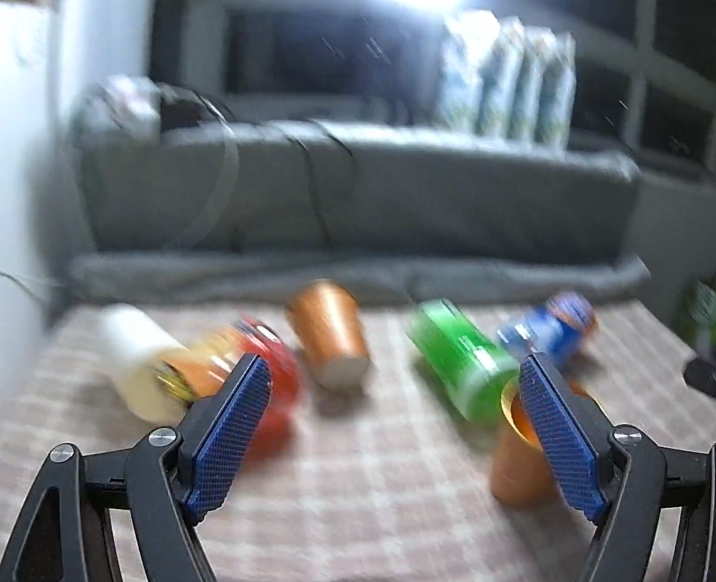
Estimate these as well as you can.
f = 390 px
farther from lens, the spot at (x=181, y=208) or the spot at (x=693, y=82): the spot at (x=693, y=82)
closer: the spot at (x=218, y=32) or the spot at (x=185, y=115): the spot at (x=185, y=115)
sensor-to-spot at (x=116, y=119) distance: 373mm
